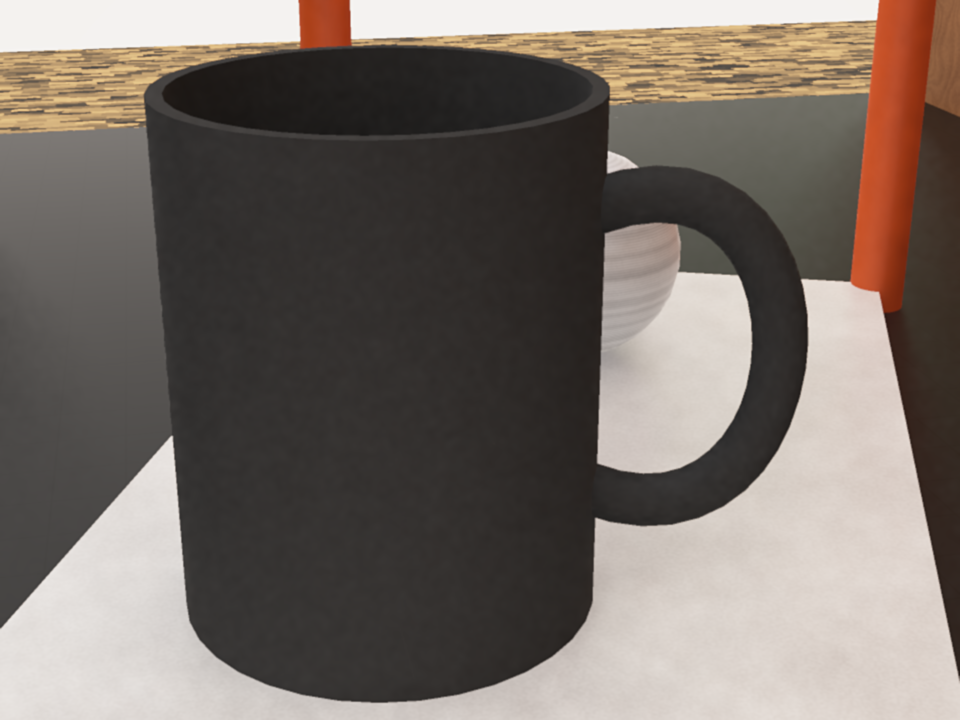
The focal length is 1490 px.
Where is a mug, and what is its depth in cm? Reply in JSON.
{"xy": [417, 358], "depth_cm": 23.6}
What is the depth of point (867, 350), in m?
0.414
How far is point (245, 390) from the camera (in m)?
0.243
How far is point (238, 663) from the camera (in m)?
0.267
